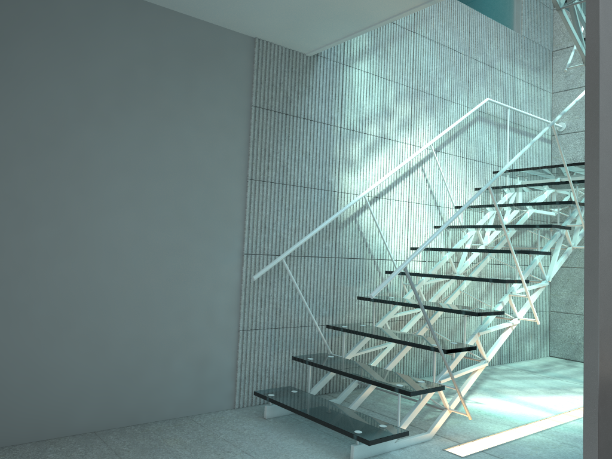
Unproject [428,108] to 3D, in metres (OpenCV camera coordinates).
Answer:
(0.89, -0.74, 3.84)

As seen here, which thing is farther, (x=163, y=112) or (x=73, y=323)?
(x=163, y=112)

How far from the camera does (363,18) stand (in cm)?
263

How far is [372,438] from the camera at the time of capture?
210 centimetres

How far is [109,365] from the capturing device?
94.0 inches

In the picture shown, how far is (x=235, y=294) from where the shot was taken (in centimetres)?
280

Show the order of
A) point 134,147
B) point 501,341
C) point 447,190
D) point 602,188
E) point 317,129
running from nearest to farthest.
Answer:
point 602,188 → point 134,147 → point 501,341 → point 317,129 → point 447,190

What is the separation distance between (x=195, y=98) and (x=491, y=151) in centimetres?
264

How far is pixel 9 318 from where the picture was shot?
215cm

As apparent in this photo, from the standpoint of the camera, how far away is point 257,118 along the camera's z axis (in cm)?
291

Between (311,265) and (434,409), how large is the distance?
1.05 meters

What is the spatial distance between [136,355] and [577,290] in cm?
383

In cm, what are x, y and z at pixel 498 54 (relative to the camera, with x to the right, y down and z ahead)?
(160, -130, 442)

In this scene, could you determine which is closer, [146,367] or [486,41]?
[146,367]

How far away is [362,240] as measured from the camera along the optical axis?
3.37 meters

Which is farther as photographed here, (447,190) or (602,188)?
(447,190)

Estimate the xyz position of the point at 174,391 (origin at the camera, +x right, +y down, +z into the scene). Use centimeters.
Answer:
(-64, 88, 258)

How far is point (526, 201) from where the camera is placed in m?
4.63

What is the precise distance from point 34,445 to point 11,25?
67.8 inches

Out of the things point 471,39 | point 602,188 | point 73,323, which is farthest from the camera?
point 471,39

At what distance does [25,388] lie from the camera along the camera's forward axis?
218 cm

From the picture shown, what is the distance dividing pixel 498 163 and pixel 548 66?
1302 mm

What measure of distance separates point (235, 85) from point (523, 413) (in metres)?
2.40
